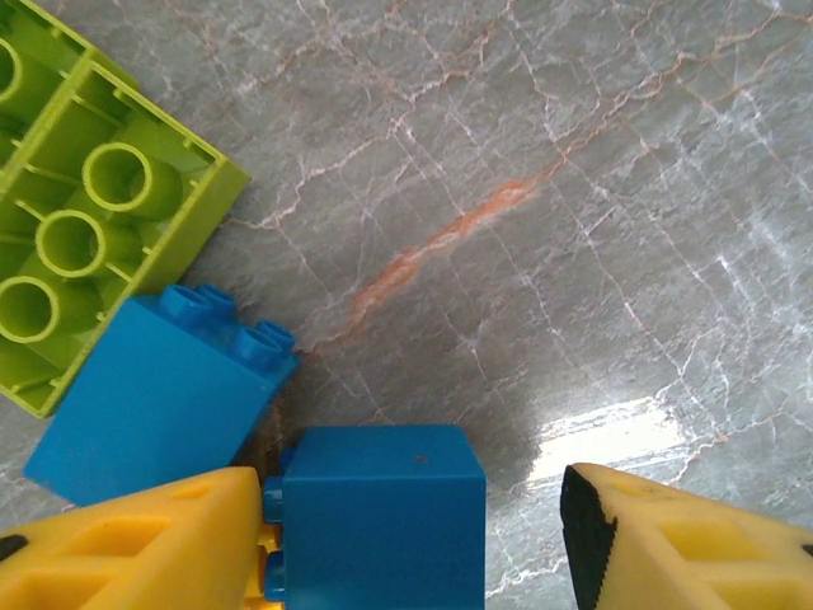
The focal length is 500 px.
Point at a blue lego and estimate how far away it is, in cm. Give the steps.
Position in the image: (382, 510)
Edge pixels: (264, 517), (485, 517)
Span in pixels = 485 − 264 = 221 px
True span ≈ 4.2 cm
Depth = focal length × true span ÷ span in pixels = 500 × 4.2 ÷ 221 = 9.5 cm
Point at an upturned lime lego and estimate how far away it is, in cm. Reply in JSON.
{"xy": [89, 205], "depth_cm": 10.5}
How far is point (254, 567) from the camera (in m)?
0.10
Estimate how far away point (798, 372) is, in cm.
12.7
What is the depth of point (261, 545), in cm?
10.0
